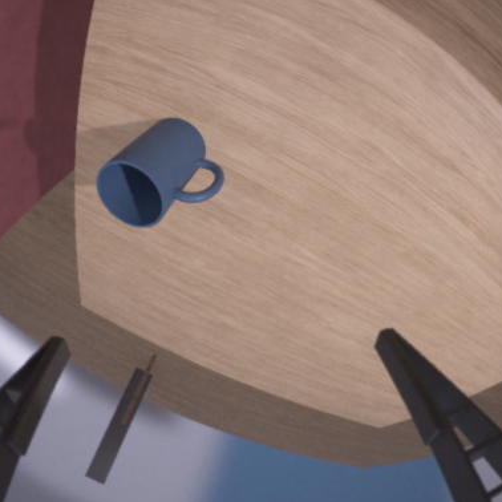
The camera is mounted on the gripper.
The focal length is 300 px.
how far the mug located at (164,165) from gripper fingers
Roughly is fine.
It's 0.21 metres.
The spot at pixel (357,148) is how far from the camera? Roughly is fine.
Around 0.27 metres.
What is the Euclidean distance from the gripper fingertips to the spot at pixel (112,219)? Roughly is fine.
It measures 0.42 metres.
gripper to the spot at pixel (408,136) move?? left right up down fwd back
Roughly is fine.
0.18 metres right, 0.06 metres up and 0.20 metres forward, gripper frame.
